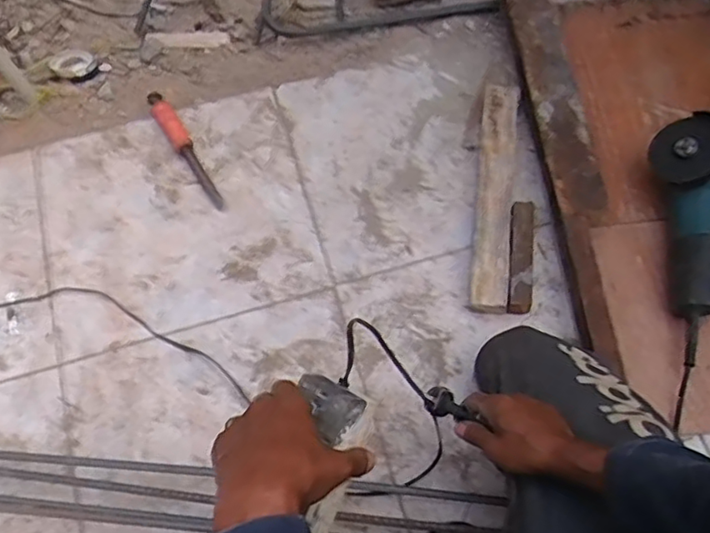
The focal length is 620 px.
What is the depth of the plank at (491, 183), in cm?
89.4
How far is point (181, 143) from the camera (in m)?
0.954
